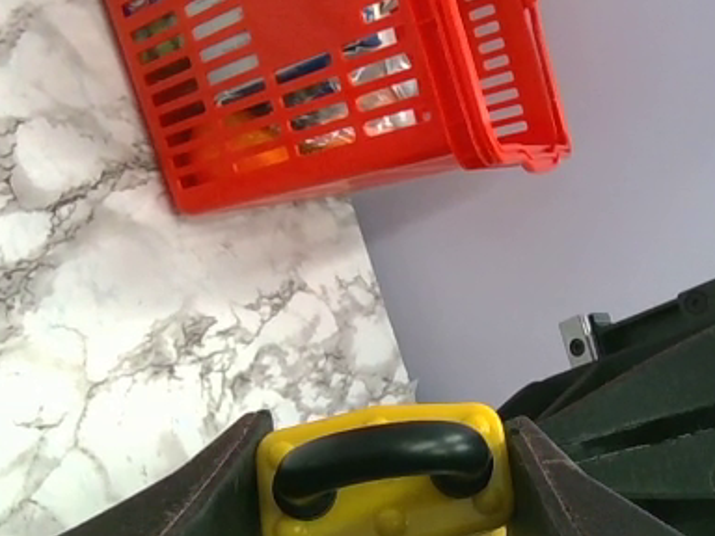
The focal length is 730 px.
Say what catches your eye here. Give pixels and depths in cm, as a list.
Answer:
- yellow padlock [380, 533]: 12.2 cm

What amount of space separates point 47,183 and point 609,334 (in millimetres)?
344

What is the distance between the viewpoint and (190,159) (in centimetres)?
51.6

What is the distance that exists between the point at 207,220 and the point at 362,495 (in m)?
0.46

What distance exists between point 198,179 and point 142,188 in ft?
0.12

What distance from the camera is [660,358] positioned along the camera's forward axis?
0.553 feet

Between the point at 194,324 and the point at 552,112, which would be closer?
the point at 194,324

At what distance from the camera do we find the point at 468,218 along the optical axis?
2.610 feet

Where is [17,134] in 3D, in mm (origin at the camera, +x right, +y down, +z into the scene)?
(-190, -73, 433)

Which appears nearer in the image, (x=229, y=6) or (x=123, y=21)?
(x=229, y=6)

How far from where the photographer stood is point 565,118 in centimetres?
67.9

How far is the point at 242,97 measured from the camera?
1.582ft

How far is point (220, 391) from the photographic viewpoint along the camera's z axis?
0.52 metres

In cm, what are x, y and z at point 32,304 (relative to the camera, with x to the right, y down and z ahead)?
(-17.4, 2.0, 40.7)

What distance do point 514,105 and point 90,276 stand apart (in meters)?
0.42

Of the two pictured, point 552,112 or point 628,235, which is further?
point 628,235

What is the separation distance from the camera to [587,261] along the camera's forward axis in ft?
2.46

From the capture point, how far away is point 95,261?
45.6cm
